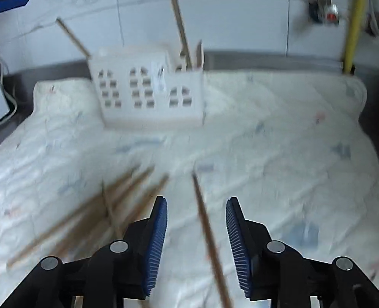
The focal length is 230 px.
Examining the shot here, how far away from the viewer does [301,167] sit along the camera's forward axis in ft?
1.003

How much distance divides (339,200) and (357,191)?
36mm

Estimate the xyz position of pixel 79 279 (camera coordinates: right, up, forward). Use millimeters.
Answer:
(-37, -42, 64)

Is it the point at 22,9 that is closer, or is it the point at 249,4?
the point at 249,4

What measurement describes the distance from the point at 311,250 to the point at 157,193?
194mm

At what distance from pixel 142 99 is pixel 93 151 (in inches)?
4.81

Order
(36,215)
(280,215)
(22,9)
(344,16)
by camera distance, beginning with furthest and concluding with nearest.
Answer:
(22,9), (344,16), (36,215), (280,215)

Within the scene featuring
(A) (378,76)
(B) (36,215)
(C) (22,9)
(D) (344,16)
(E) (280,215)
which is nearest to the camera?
(E) (280,215)

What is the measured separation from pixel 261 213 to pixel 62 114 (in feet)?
1.604

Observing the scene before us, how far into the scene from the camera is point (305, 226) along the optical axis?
0.753 feet

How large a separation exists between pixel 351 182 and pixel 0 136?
79.0 centimetres

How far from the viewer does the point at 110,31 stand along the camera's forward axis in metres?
0.433

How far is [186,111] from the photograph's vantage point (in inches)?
15.13

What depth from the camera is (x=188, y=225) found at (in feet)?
0.827

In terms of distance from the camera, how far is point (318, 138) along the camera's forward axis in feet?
1.155

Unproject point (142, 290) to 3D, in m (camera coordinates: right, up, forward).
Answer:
(-0.015, -0.044, 0.065)

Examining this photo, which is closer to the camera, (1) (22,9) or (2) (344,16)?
(2) (344,16)

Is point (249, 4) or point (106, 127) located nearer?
point (249, 4)

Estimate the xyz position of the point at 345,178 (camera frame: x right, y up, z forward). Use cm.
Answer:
(21.8, -3.7, 27.3)

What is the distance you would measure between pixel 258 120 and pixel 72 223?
34.5 cm

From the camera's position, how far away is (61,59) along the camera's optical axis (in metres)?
0.501

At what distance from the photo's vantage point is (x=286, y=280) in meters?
0.059

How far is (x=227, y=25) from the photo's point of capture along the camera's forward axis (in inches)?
14.81
